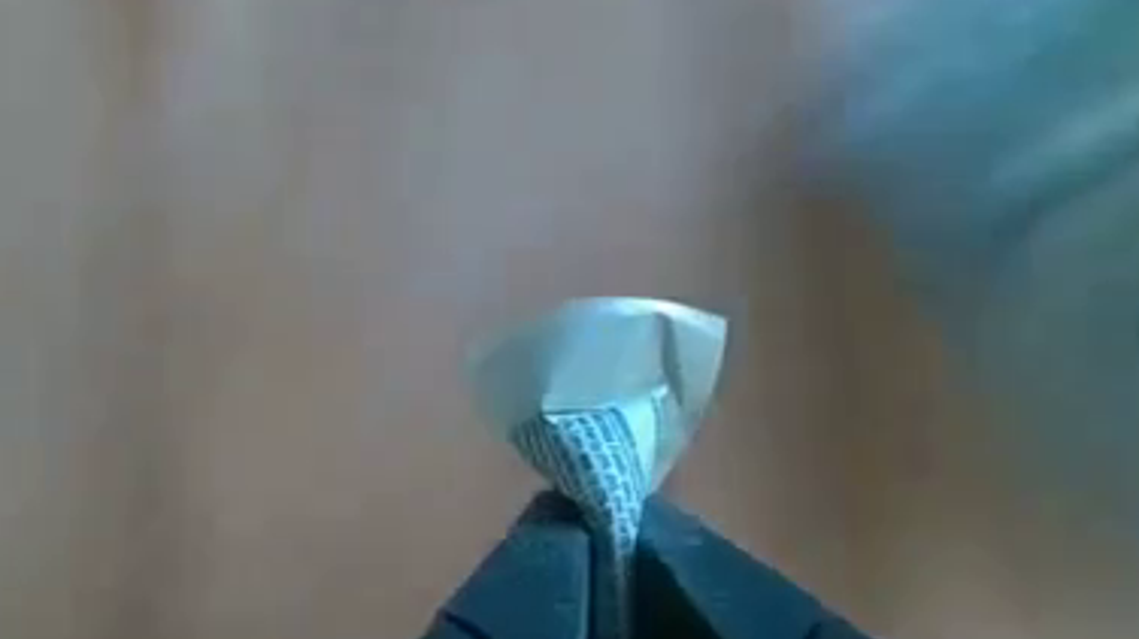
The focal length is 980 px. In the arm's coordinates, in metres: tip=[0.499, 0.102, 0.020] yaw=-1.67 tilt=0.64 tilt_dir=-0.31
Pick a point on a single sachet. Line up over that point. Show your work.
Single sachet: at (604, 398)
Where the gripper would land: (565, 546)
Offset right in the image ≈ -0.003 m
Offset up in the image ≈ 0.011 m
Image right, in the arm's axes = (cos(yaw), sin(yaw)) = (cos(-1.67), sin(-1.67)) = (-0.099, -0.995)
Image up, in the arm's axes = (-sin(yaw), cos(yaw)) = (0.995, -0.099)
Move = offset right · image right + offset up · image up = -0.003 · (-0.099, -0.995) + 0.011 · (0.995, -0.099) = (0.011, 0.002) m
Target = tip + move = (0.499, 0.102) + (0.011, 0.002) = (0.510, 0.104) m
Length of the move = √(0.011² + 0.002²) = 0.011 m
Lined up before moving (within 0.02 m)? 0.011 < 0.02, so yes
